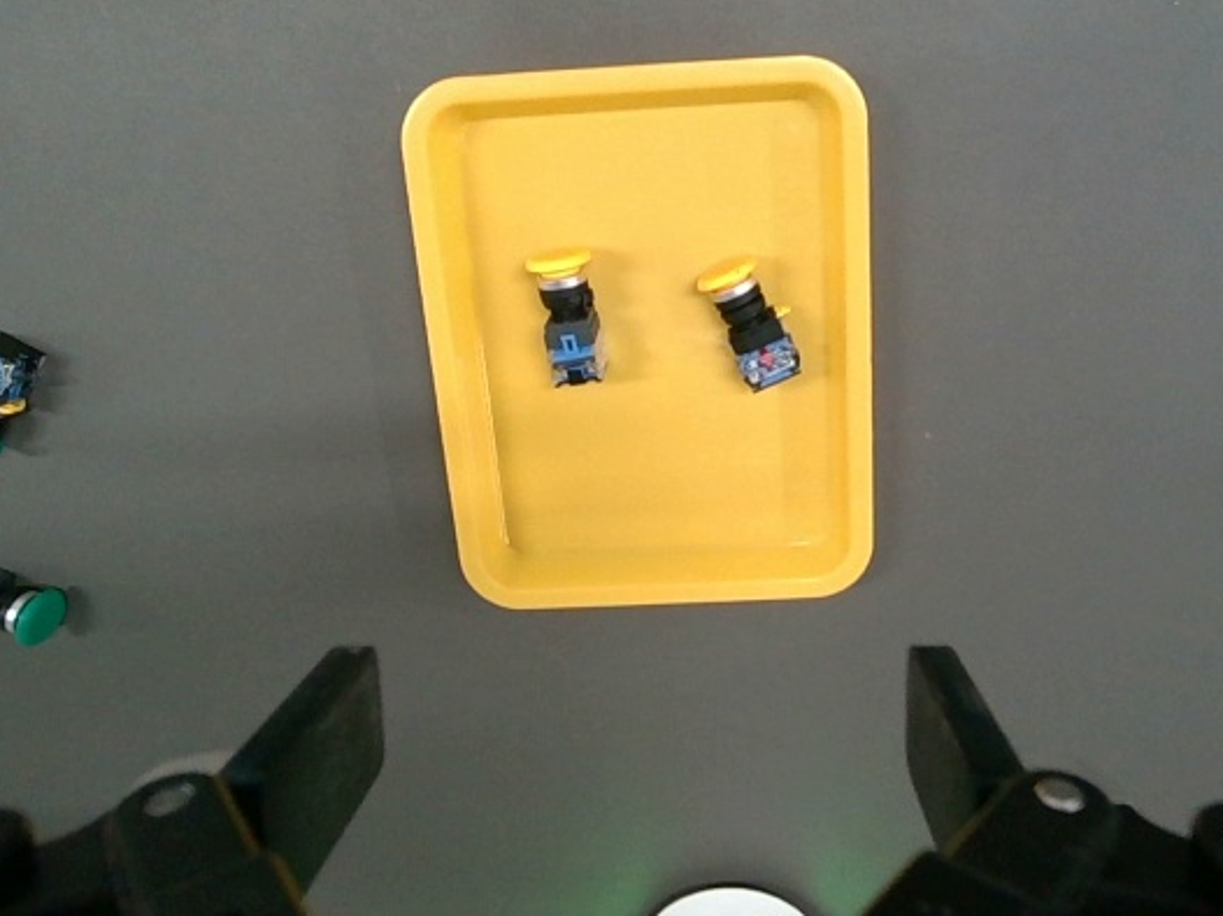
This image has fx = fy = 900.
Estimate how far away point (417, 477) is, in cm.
60.3
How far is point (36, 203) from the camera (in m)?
0.563
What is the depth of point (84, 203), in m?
0.562
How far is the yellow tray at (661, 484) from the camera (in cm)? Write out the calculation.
Actual size ~ 33.4 cm
Edges: (631, 67), (658, 601)
Size in the image = sqrt((658 - 631)**2 + (601 - 67)**2) = 535 px
Distance = focal length * actual size / size in the image = 900 * 33.4 / 535 = 56.2 cm
